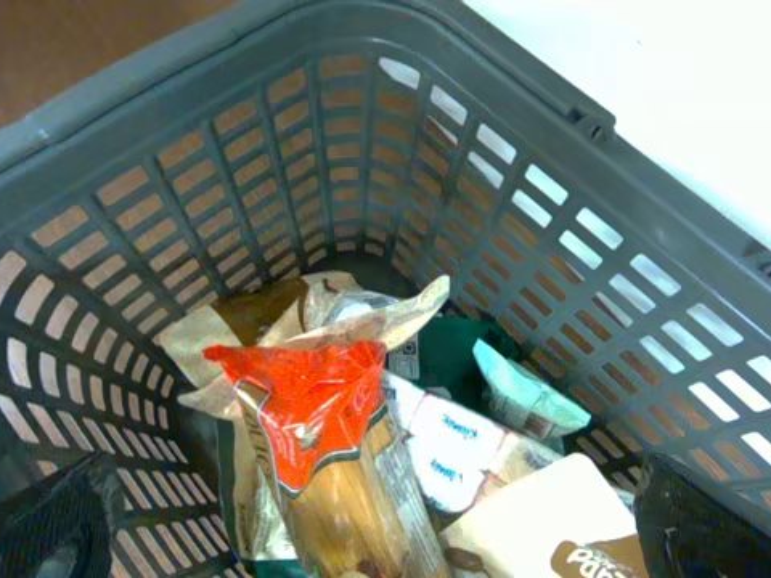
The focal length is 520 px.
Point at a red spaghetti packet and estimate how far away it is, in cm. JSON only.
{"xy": [312, 390], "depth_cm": 23.1}
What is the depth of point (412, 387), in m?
0.28
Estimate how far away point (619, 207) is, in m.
0.26
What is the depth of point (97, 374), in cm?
30.5
